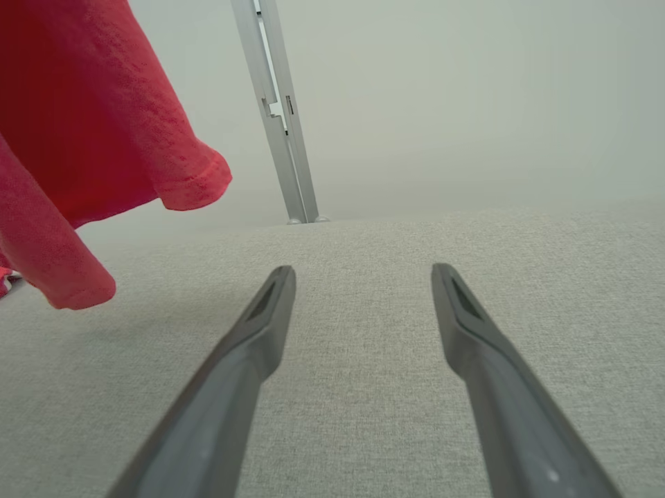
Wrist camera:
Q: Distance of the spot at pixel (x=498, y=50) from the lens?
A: 22.3 inches
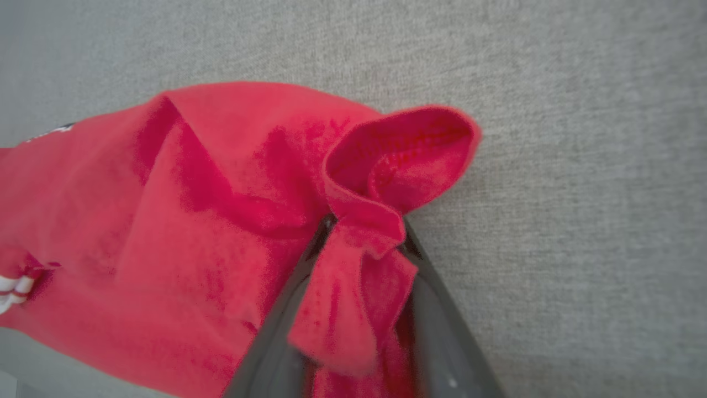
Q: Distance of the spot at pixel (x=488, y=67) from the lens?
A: 3.5 inches
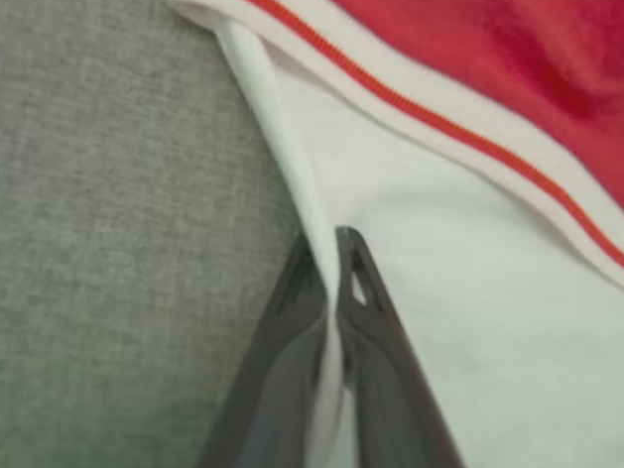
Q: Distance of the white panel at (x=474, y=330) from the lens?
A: 4.2 inches
